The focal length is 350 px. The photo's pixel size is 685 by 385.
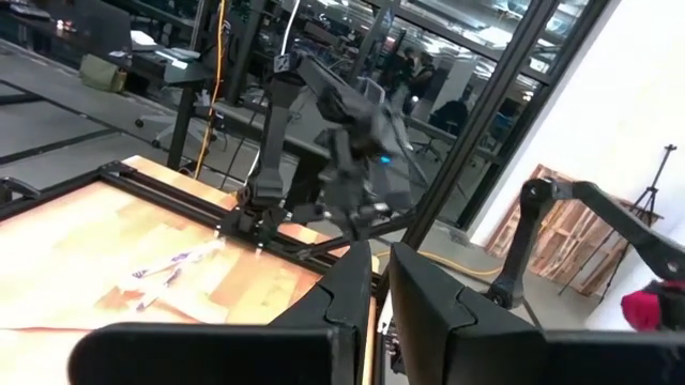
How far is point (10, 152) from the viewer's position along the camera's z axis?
84.55 inches

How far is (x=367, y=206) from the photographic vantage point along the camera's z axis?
533 millimetres

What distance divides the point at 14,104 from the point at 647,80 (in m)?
5.162

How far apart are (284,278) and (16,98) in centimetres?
323.6

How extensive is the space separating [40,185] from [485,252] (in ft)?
12.265

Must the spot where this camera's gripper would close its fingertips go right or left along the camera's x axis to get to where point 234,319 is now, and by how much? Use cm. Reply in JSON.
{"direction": "left", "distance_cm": 21.3}

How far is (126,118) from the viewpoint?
10.447 ft

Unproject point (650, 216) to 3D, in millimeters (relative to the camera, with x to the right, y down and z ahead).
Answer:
(2847, 190, 3202)

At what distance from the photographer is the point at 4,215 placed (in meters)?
0.618

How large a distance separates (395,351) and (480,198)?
10.719 feet

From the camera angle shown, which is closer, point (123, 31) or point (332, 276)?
point (332, 276)

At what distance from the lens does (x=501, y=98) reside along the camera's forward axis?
25.10 inches

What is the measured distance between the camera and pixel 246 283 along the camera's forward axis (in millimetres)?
721

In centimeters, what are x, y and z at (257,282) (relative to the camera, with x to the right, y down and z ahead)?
(-18.8, 18.4, 73.6)

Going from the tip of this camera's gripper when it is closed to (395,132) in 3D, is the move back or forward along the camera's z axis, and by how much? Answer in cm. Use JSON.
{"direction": "forward", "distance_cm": 42.5}

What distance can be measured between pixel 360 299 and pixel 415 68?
387.7cm

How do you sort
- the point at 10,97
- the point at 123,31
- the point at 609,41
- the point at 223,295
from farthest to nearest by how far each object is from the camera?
the point at 609,41 → the point at 10,97 → the point at 123,31 → the point at 223,295

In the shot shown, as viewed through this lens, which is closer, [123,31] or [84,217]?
[84,217]

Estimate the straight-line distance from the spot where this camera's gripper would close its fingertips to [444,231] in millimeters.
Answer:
3782

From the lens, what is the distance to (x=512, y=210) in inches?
138.51

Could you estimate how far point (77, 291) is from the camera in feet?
1.822

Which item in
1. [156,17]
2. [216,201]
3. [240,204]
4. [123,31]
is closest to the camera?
[240,204]

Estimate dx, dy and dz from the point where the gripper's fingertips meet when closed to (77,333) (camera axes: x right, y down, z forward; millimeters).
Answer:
(-401, 181, 390)

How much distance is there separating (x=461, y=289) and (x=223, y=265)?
2.415 feet

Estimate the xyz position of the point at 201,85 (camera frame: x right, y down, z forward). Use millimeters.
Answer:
(-949, -734, 2271)

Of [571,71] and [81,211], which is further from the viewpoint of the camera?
[571,71]

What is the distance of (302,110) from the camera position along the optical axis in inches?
55.66
